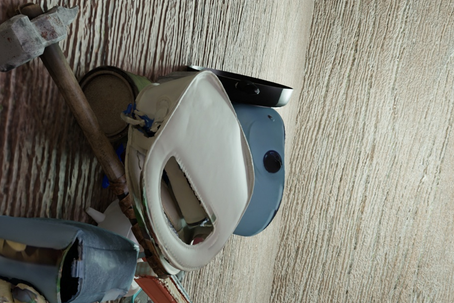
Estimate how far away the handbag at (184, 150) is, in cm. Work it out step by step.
Edge pixels: (190, 74), (190, 271)
Real size ≈ 21.7 cm
Size in pixels = 271 - 74 = 197 px
Focal length ≈ 450 px
Depth = focal length · real size / size in pixels = 450 · 21.7 / 197 = 49.6 cm
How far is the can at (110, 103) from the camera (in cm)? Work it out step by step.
Edge pixels: (144, 76), (112, 144)
Real size ≈ 9.1 cm
Size in pixels = √((144 - 112)² + (144 - 76)²) = 75 px
Depth = focal length · real size / size in pixels = 450 · 9.1 / 75 = 54.6 cm
